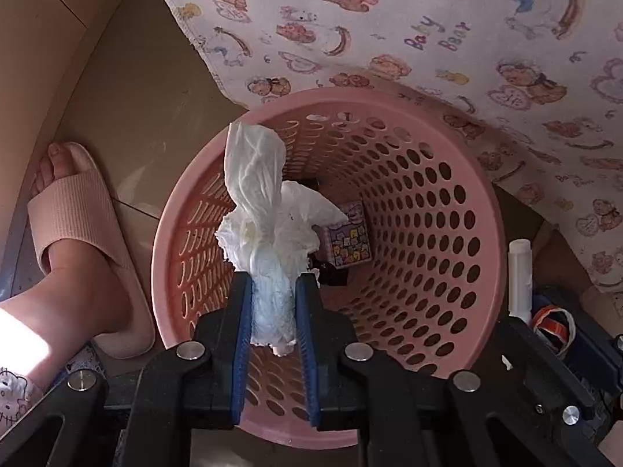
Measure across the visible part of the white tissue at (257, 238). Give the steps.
Physical size ≈ 3.9 cm
Edge pixels: (216, 234), (319, 245)
Size in pixels = √((319 − 216)² + (245 − 234)²) = 104 px
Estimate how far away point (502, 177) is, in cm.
28.0
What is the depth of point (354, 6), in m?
0.143
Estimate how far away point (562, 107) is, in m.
0.131
